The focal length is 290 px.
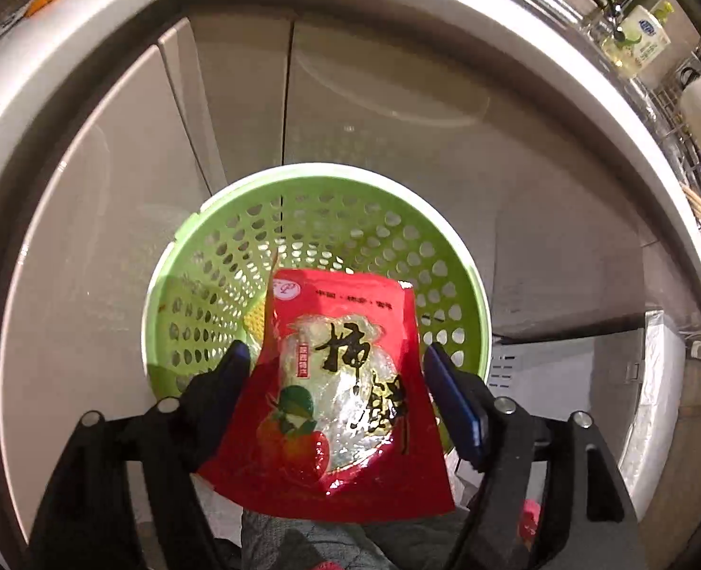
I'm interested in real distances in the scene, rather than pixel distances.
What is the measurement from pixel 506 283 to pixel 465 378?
438 millimetres

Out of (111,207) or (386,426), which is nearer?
(386,426)

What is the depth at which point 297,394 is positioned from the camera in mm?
101

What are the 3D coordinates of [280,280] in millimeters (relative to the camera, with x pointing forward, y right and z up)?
(126, -31, 2)

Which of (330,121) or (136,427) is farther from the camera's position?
(330,121)

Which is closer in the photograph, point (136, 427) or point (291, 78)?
point (136, 427)

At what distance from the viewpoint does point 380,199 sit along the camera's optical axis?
0.796 feet

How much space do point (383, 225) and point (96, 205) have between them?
24.1cm

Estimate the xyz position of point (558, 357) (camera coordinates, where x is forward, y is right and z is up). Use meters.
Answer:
(0.657, 0.590, -0.208)

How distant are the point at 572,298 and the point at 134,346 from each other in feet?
2.136

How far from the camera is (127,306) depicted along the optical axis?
18.5 centimetres

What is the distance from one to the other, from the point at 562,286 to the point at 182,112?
560mm

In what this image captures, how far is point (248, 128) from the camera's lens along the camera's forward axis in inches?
9.46

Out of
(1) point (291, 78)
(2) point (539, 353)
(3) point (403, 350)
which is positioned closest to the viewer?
(3) point (403, 350)

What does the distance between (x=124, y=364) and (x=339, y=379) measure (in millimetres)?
206

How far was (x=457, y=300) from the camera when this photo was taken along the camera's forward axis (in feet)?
0.846

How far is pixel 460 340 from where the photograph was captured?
260 millimetres

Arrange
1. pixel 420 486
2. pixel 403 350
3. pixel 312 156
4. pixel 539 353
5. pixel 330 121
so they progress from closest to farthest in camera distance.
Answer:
pixel 420 486, pixel 403 350, pixel 330 121, pixel 312 156, pixel 539 353

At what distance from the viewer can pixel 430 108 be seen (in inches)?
7.20

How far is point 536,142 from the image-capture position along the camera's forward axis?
6.94 inches

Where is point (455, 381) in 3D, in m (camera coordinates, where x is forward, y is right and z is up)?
(0.088, 0.035, -0.032)

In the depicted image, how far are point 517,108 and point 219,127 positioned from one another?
26.4 cm

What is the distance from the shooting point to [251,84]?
185 mm
